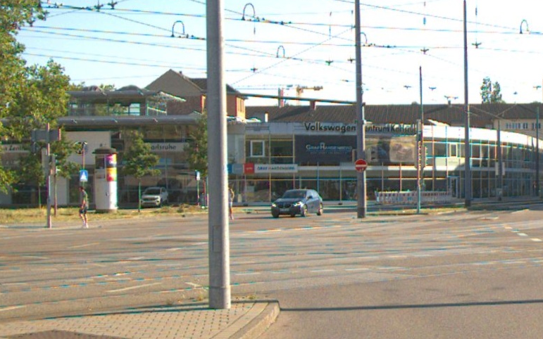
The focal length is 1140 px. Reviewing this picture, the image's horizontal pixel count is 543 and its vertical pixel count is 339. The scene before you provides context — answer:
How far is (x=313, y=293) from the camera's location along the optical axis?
16781mm

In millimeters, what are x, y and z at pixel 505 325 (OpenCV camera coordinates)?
(2732, 1754, 13105)

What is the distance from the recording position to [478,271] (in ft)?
66.7

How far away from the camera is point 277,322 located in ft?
43.7

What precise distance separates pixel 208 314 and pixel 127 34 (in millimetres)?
17607

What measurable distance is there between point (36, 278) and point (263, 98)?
1439 inches

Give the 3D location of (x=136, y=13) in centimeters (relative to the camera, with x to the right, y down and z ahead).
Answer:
(-298, -335, 2626)

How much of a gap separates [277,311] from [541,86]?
36694 millimetres

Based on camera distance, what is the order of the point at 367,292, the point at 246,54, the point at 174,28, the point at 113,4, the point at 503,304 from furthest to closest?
1. the point at 246,54
2. the point at 174,28
3. the point at 113,4
4. the point at 367,292
5. the point at 503,304

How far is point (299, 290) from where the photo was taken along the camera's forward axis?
57.2ft

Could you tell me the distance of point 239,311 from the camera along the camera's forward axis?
13551 mm

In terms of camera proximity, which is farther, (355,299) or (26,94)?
(26,94)

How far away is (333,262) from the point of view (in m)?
23.7

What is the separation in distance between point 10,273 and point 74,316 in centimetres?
909

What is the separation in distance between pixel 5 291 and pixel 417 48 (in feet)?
56.1

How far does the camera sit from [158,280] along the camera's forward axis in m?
19.6

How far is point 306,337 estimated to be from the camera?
39.6 feet

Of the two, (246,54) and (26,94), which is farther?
(26,94)

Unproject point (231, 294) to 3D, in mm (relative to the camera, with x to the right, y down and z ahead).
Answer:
(-578, 1755, 16918)

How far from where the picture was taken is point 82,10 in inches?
1028

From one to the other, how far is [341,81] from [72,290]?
34.0 m

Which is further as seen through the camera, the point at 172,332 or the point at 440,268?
the point at 440,268

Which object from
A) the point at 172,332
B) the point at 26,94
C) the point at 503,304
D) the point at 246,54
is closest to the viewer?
the point at 172,332
